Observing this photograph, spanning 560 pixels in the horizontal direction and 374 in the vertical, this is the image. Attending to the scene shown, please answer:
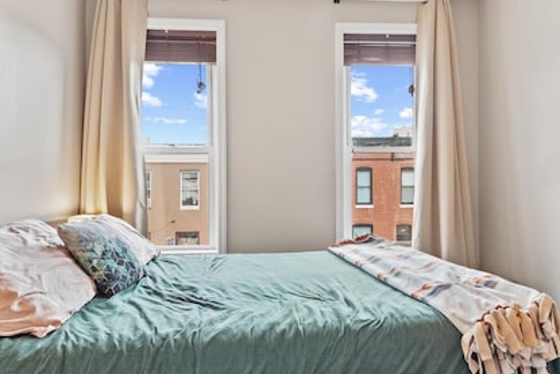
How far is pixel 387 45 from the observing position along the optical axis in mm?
3228

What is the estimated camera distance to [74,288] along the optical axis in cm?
147

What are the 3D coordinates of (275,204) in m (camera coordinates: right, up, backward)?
(-0.03, -0.13, -3.13)

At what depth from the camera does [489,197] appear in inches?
120

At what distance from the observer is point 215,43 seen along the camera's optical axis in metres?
3.14

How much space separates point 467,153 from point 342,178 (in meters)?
0.98

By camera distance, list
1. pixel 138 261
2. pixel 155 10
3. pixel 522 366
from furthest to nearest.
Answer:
pixel 155 10 > pixel 138 261 > pixel 522 366

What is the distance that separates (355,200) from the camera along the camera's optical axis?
3.22 m

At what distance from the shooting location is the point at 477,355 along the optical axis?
1144 mm

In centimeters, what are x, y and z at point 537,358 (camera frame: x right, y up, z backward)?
(73, -48, -116)

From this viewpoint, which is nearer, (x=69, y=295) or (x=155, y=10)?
(x=69, y=295)

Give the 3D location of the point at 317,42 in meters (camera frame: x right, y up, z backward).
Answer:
(0.28, 1.07, -3.16)

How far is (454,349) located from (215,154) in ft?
7.56

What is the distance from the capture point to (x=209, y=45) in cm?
315

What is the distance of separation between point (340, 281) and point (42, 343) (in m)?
1.10

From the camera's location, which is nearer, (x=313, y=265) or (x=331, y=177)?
(x=313, y=265)

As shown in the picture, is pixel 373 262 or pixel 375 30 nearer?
pixel 373 262

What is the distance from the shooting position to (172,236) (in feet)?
10.4

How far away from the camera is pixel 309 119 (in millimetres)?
3156

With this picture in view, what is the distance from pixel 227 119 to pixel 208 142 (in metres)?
0.23

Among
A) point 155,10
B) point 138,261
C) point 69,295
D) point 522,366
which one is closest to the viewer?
point 522,366

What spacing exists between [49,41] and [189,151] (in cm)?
110

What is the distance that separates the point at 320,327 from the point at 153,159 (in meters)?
2.29
